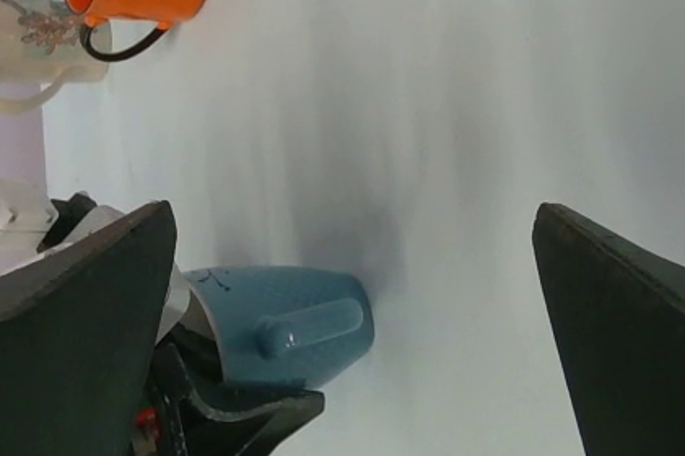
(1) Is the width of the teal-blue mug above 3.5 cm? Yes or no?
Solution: yes
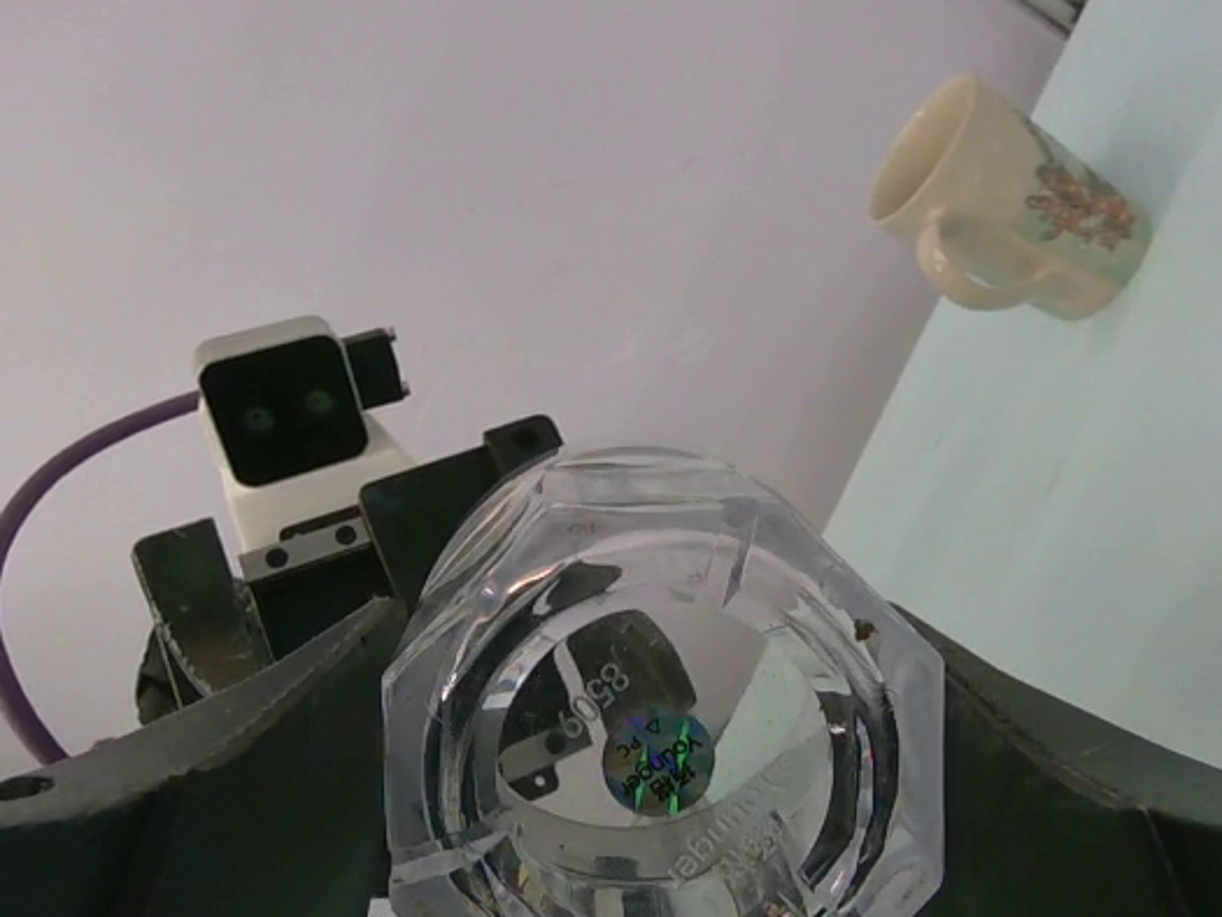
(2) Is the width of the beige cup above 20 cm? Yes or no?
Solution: no
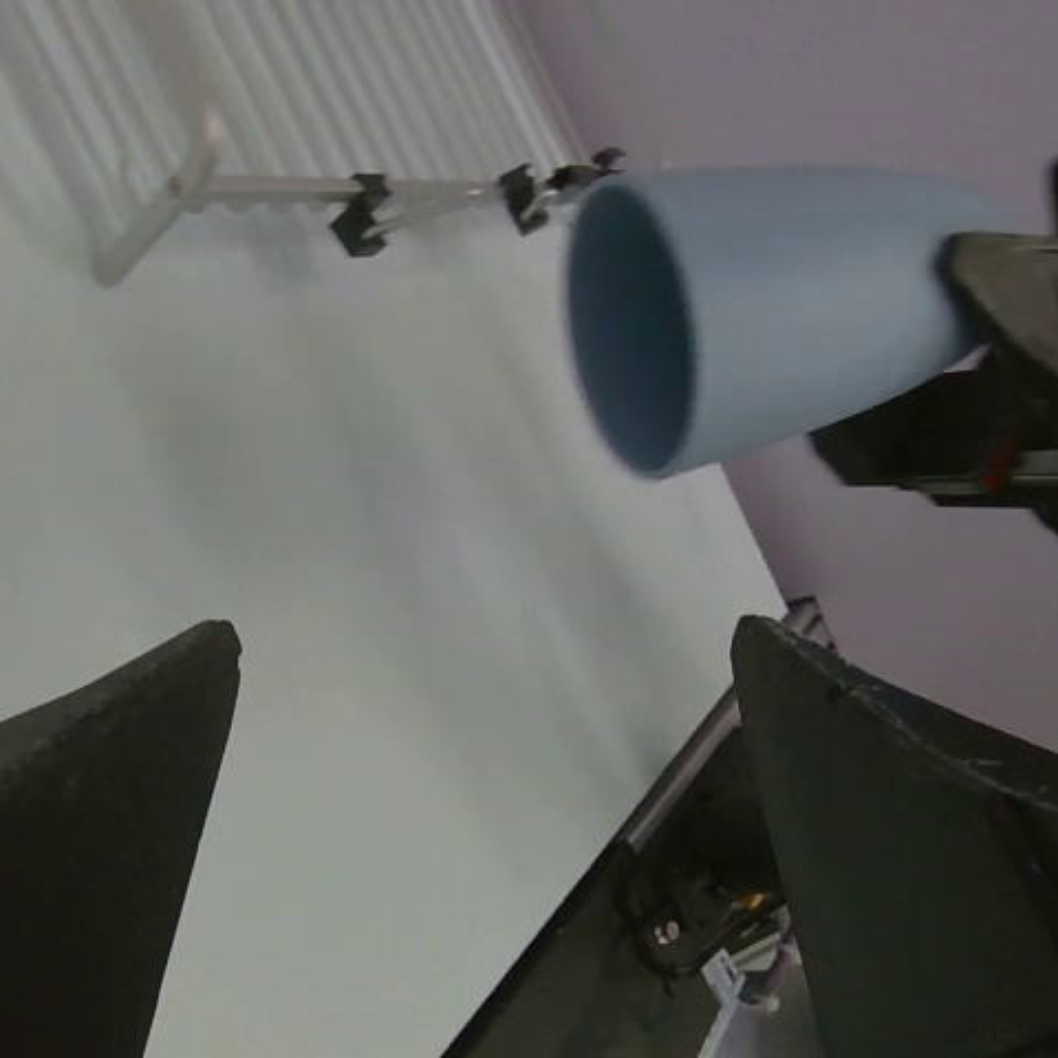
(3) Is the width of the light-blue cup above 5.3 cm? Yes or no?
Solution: yes
